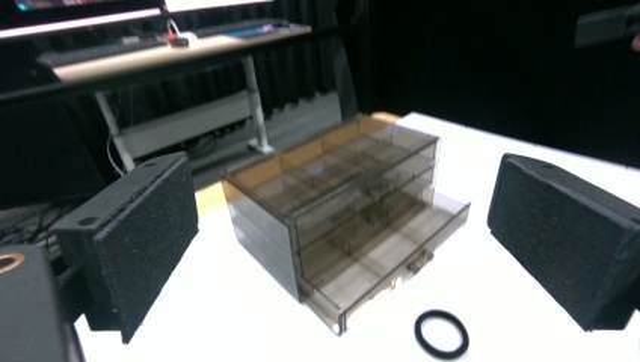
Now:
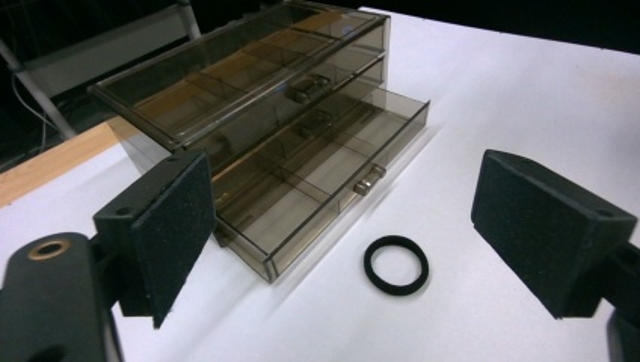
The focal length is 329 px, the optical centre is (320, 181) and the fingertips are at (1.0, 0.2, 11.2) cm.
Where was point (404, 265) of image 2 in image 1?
[448, 334]
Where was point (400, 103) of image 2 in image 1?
[446, 202]
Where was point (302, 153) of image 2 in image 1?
[366, 234]
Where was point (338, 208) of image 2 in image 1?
[394, 283]
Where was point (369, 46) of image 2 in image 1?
[424, 156]
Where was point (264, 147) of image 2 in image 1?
[342, 228]
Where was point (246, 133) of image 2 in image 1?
[332, 217]
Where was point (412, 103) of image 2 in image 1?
[456, 203]
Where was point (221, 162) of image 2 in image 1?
[311, 236]
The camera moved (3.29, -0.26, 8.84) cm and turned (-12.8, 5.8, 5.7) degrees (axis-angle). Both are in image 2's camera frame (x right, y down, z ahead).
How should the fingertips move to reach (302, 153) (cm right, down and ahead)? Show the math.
Same point in image 1: (366, 234)
Lens distortion: small
Corrected for the turn = (366, 234) rotated by (12.8, -5.8, -5.7) degrees = (333, 157)
Disparity in x = 333 - 302 = 31 px
Pixels from centre = 333 - 320 = 13 px
Depth = (focal length · move right - pixels from centre · move ahead) / disparity = (329 · 3.29 - 13 · 8.84) / 31 = (1082.41 - 114.92) / 31 = 967.49 / 31 = 31.2 cm
Right of the camera = (x - centre x) · depth / focal length = (302 - 320) · 31.2 / 329 = -1.7 cm
Down from the camera = (y - centre y) · depth / focal length = (153 - 181) · 31.2 / 329 = -2.7 cm
From the fingertips = (right, down, depth) - fingertips = (-1.7, -2.7, 31.2) - (1.0, 0.2, 11.2) = (-2.7, -2.9, 20.0) cm
Is that point where the fingertips would close? no
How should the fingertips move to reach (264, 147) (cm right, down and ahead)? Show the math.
Same point in image 1: (342, 228)
Lens distortion: small
Corrected for the turn = (342, 228) rotated by (12.8, -5.8, -5.7) degrees = (309, 153)
Disparity in x = 309 - 264 = 45 px
Pixels from centre = 309 - 320 = -11 px
Depth = (focal length · move right - pixels from centre · move ahead) / disparity = (329 · 3.29 - (-11) · 8.84) / 45 = (1082.41 - (-97.24)) / 45 = 1179.65 / 45 = 26.2 cm
Right of the camera = (x - centre x) · depth / focal length = (264 - 320) · 26.2 / 329 = -4.5 cm
Down from the camera = (y - centre y) · depth / focal length = (147 - 181) · 26.2 / 329 = -2.7 cm
From the fingertips = (right, down, depth) - fingertips = (-4.5, -2.7, 26.2) - (1.0, 0.2, 11.2) = (-5.5, -2.9, 15.0) cm
Is that point where the fingertips would close? no
